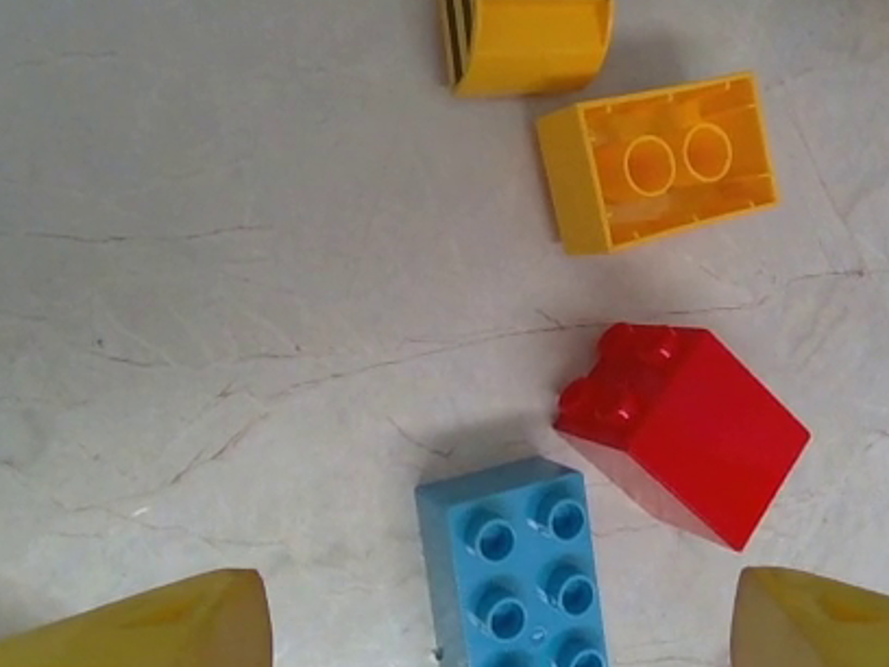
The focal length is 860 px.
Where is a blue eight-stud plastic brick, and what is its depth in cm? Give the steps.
Pixel: (524, 639)
Edge pixels: (439, 643), (602, 619)
Size in the image = √((602 − 439)² + (643 − 619)²) = 165 px
True size ≈ 3.5 cm
Distance = focal length × true size ÷ size in the image = 860 × 3.5 ÷ 165 = 18.2 cm
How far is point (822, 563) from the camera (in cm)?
23.3
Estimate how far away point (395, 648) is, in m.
0.18
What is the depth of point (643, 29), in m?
0.21
